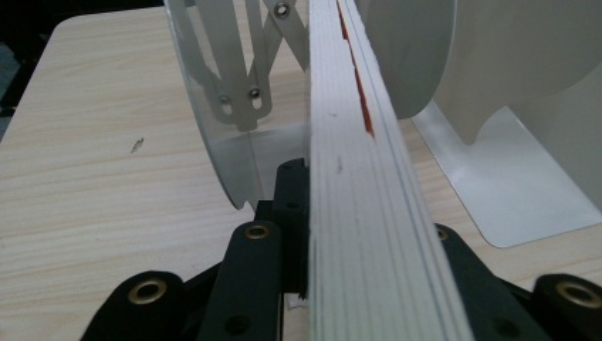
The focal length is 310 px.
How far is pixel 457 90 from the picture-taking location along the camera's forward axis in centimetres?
21.4

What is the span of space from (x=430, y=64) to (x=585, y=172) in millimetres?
178

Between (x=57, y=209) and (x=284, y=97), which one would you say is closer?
(x=57, y=209)

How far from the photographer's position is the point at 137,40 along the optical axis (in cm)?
32.4

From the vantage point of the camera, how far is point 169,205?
21.3 cm

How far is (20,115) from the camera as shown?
264 millimetres

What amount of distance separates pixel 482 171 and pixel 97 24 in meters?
0.41

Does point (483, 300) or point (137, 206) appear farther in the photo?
point (137, 206)

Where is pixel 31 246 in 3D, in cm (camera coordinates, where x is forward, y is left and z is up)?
(19.8, 17.4, -4.9)

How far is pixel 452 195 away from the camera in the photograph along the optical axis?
8.46 inches

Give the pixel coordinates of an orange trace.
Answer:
(364, 112)

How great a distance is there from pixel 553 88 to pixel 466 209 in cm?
9.1

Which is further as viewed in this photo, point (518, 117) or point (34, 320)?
point (518, 117)

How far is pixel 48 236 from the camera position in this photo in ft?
0.66

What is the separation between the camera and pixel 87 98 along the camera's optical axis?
27.5cm

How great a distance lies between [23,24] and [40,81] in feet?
3.57

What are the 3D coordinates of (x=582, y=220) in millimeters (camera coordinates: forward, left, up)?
(202, -186, -33)

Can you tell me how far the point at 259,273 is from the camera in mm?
67
